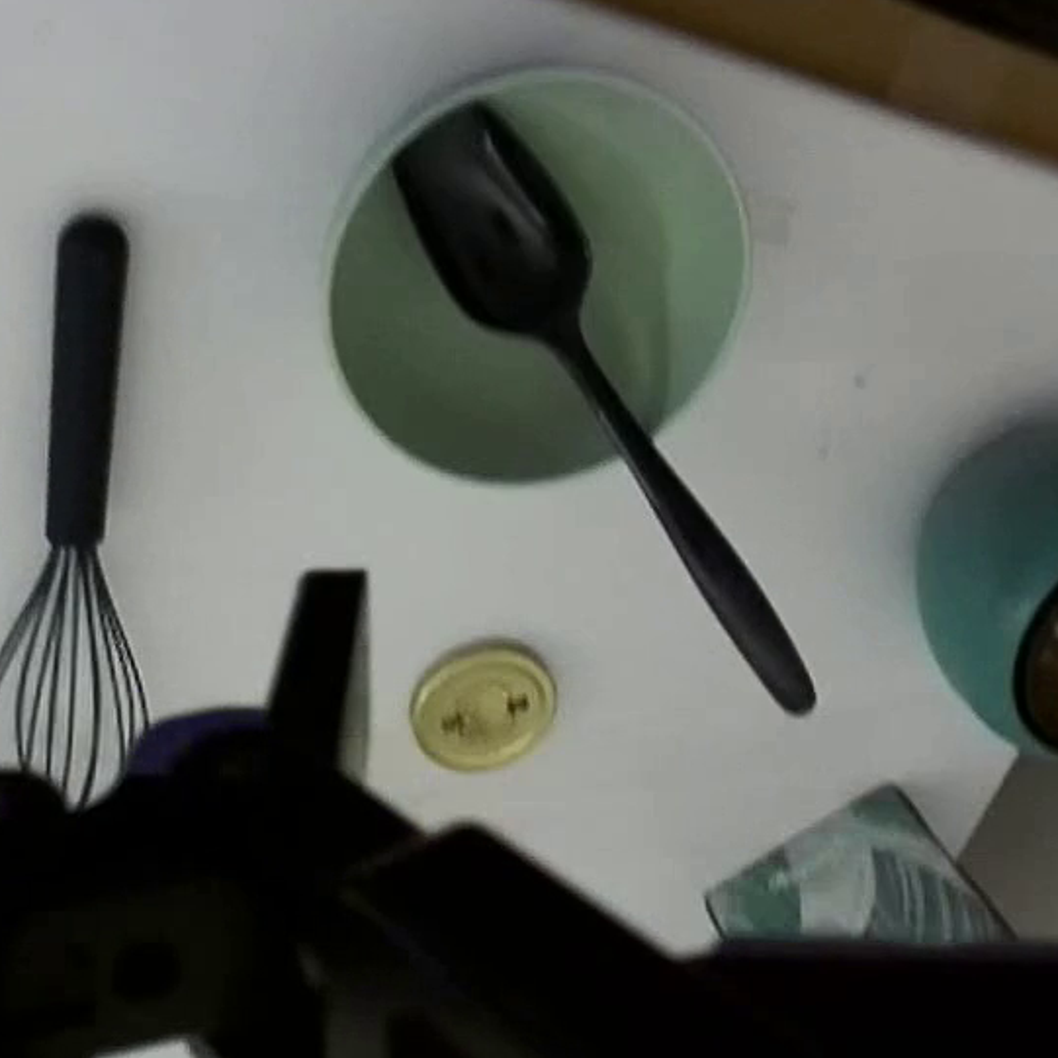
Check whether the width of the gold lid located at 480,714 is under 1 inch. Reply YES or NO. NO
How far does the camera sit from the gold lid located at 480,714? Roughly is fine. I'd say 25 inches.
